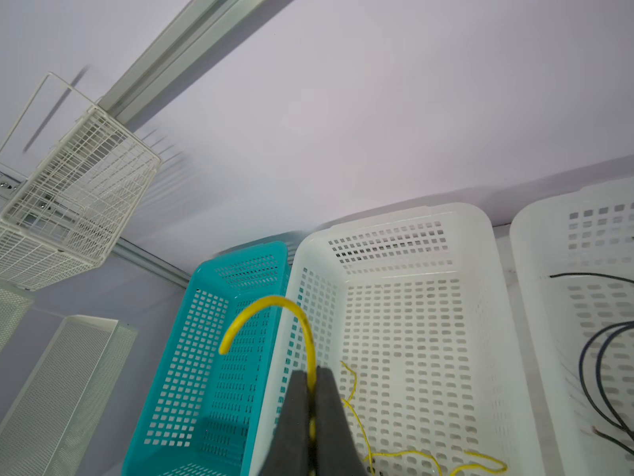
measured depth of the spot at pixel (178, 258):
67.1 centimetres.
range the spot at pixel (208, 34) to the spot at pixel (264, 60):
5.3 centimetres.
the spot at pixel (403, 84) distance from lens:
25.3 centimetres.
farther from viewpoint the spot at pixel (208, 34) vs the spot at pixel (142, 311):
The spot at pixel (142, 311).
